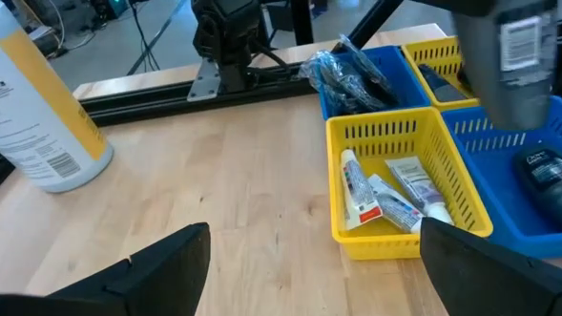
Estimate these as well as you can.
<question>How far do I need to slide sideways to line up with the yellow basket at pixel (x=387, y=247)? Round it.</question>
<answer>Right 7 cm</answer>
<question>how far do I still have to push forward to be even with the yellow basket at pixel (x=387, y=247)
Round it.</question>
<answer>Approximately 11 cm</answer>
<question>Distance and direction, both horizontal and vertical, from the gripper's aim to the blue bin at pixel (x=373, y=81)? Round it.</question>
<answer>Right 10 cm / up 3 cm</answer>
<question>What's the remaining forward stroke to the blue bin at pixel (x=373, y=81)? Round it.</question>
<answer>Approximately 30 cm</answer>
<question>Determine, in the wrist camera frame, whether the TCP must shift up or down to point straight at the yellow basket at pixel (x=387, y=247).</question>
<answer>Down</answer>
